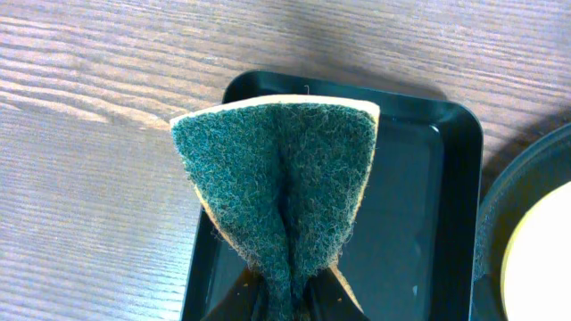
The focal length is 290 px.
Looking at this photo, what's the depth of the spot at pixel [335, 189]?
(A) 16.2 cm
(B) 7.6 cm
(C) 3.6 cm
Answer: (B) 7.6 cm
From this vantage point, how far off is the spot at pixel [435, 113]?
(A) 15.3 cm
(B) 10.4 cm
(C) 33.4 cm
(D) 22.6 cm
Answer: (D) 22.6 cm
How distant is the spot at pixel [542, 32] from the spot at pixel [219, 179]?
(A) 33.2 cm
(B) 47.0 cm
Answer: (A) 33.2 cm
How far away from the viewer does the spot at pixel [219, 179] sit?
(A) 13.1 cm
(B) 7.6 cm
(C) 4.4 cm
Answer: (B) 7.6 cm
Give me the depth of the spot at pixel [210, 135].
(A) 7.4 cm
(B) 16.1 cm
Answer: (A) 7.4 cm
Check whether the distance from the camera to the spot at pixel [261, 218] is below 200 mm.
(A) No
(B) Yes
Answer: (B) Yes
